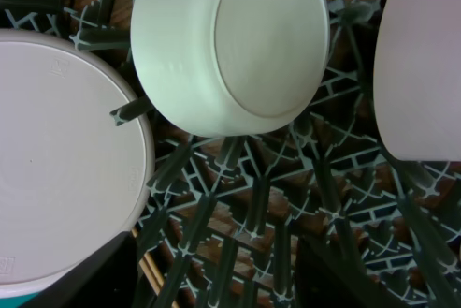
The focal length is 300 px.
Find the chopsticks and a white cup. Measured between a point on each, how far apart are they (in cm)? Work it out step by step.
Chopsticks: pixel (148, 271), depth: about 31.4 cm
White cup: pixel (232, 47), depth: about 13.7 cm
Offset across the image: about 19.5 cm
Depth offset = 31.4 - 13.7 = 17.7 cm
Straight-line distance = sqrt(offset across the image^2 + depth offset^2) = sqrt(19.5^2 + 17.7^2) = 26.3 cm
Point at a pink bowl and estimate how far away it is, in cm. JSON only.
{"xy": [452, 65], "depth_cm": 11.7}
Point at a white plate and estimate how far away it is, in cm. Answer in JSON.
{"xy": [21, 158], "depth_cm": 19.2}
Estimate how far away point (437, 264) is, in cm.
18.5
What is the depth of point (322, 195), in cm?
21.3
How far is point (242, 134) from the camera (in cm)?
16.6
